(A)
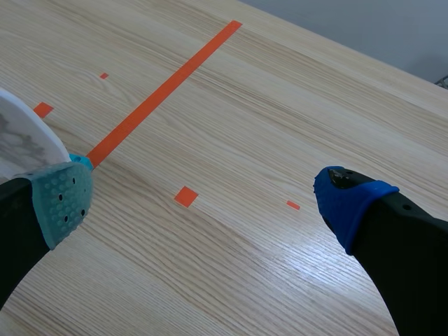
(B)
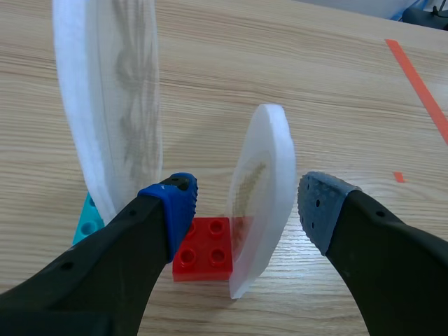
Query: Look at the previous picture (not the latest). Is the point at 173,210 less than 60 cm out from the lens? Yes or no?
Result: Yes
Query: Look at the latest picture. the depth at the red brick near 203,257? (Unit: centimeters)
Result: 15.1 cm
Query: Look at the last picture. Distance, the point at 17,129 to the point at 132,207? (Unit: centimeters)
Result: 16.0 cm
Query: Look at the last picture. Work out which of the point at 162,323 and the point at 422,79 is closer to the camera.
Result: The point at 162,323
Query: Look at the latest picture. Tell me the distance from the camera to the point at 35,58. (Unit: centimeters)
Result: 23.7 cm
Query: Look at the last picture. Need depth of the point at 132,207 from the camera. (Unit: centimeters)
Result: 9.8 cm
